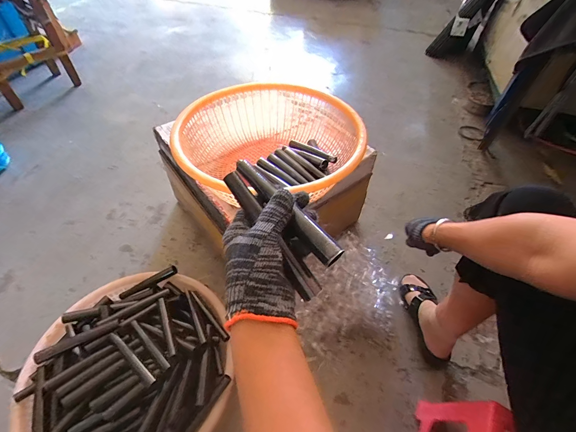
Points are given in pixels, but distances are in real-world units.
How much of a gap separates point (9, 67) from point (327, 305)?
5.534 feet

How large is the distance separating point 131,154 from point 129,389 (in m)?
0.936

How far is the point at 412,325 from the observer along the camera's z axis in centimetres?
77.7

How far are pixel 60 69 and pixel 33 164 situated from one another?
2.176ft

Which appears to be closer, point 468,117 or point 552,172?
point 552,172

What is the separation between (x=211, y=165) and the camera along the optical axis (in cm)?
71.9

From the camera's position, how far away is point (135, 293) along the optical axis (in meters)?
0.687

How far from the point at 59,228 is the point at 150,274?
469 millimetres

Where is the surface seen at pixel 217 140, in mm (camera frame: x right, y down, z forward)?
(-181, -195, 760)

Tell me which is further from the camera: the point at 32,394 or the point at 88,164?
the point at 88,164

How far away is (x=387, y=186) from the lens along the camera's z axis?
1.101 m

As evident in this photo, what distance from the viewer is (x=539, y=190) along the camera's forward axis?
117.7 centimetres

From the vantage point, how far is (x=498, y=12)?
1.622 metres

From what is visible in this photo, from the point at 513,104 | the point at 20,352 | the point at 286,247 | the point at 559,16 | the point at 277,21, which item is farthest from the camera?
the point at 277,21

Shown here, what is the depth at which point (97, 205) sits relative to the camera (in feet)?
3.362

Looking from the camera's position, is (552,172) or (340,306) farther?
(552,172)

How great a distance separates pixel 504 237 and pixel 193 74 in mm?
1682

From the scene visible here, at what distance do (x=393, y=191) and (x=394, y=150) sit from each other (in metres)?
0.255

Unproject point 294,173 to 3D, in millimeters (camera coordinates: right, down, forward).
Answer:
(14, -96, 659)

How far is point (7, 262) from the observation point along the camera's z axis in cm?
86.0

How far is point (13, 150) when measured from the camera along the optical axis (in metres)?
1.198

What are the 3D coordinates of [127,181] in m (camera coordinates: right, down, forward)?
(-0.601, -0.130, 1.105)

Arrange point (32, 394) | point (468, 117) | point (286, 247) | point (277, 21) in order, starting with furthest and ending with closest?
point (277, 21) > point (468, 117) > point (32, 394) > point (286, 247)
